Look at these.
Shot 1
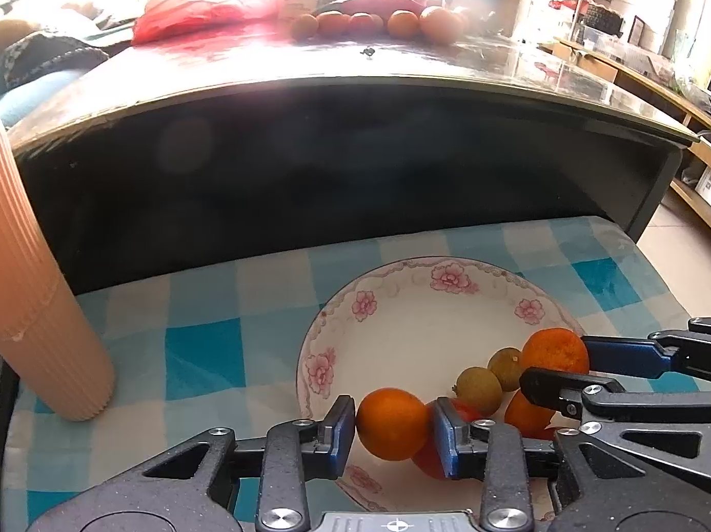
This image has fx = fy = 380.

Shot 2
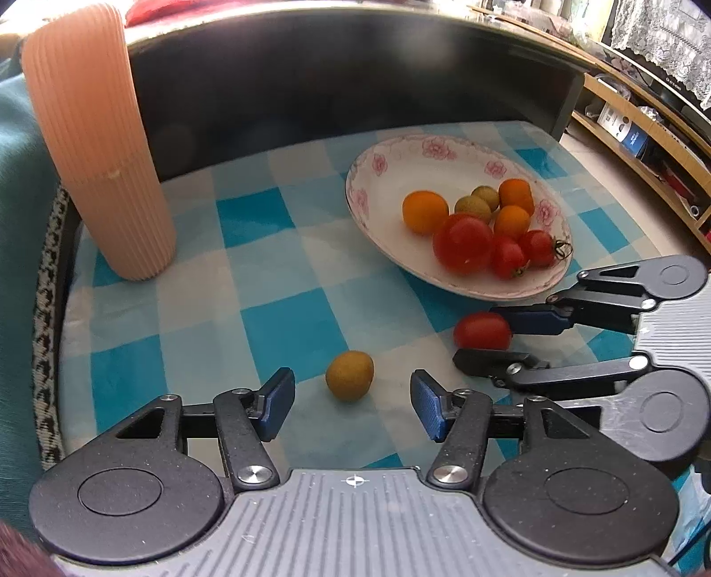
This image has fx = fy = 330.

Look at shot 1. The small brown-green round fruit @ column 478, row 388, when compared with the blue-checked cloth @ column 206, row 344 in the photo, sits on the right.
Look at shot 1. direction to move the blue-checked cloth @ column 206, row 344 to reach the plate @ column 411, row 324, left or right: right
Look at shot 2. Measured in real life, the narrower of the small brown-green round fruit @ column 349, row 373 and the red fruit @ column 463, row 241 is the small brown-green round fruit.
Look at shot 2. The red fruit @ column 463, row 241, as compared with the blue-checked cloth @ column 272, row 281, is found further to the right in the image.
